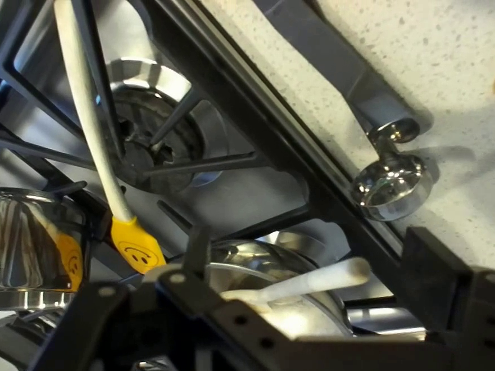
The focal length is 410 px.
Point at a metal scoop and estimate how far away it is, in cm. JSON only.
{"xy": [391, 186], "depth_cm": 29.6}
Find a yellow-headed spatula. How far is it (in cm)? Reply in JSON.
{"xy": [137, 245], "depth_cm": 44.8}
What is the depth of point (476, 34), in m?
0.24
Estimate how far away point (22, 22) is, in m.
0.31
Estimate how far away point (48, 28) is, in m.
0.34
